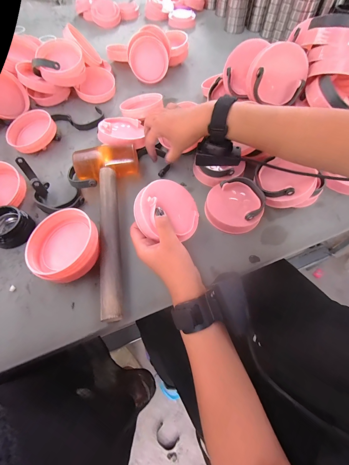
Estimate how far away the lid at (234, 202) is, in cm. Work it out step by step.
Endpoints: (204, 204), (265, 204)
Actual size ≈ 10.3 cm
Size in the image = 265 - 204 = 61 px
Focal length ≈ 220 px
Distance from the camera = focal length × actual size / size in the image = 220 × 10.3 / 61 = 37.1 cm
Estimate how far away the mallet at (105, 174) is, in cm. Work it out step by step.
Endpoints: (104, 145), (104, 321)
Actual size ≈ 27.2 cm
Size in the image = 321 - 145 = 176 px
Distance from the camera = focal length × actual size / size in the image = 220 × 27.2 / 176 = 34.0 cm
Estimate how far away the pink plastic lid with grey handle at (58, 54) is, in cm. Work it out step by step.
Endpoints: (34, 57), (83, 57)
Actual size ≈ 10.6 cm
Size in the image = 83 - 34 = 49 px
Distance from the camera = focal length × actual size / size in the image = 220 × 10.6 / 49 = 47.6 cm
